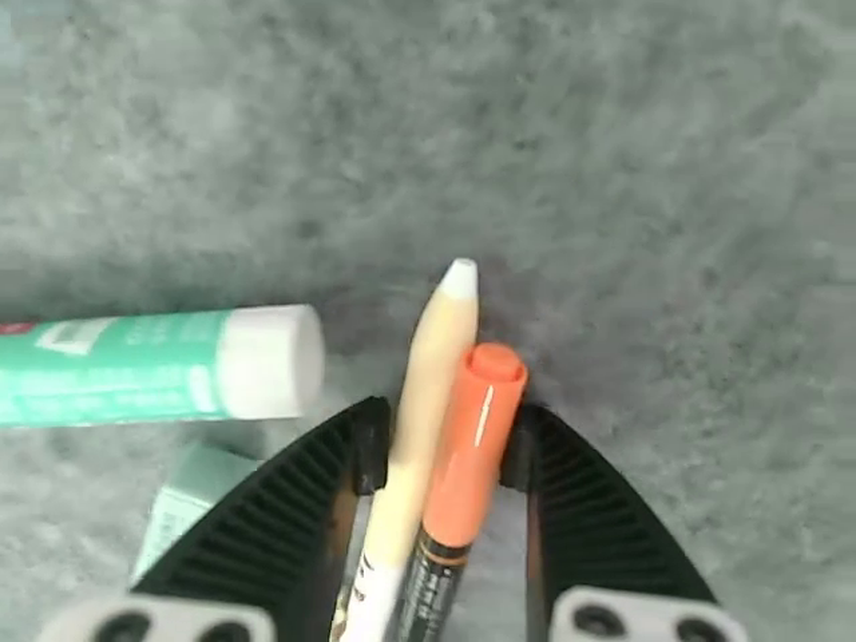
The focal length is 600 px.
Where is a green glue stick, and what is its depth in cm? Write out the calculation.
Position in the image: (161, 363)
Opposite edges: (158, 314), (163, 421)
Span in the image = √((163 - 158)² + (421 - 314)²) = 107 px
Physical span ≈ 2.1 cm
Depth = focal length × physical span / span in the image = 600 × 2.1 / 107 = 11.8 cm
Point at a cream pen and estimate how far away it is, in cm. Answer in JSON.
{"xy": [421, 388], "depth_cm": 12.7}
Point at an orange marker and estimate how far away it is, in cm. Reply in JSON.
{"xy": [463, 455], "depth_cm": 12.4}
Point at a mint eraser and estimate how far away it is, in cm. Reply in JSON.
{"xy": [189, 502], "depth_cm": 13.2}
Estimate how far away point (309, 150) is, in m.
0.112
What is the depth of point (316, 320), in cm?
12.4
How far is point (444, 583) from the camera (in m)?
0.134
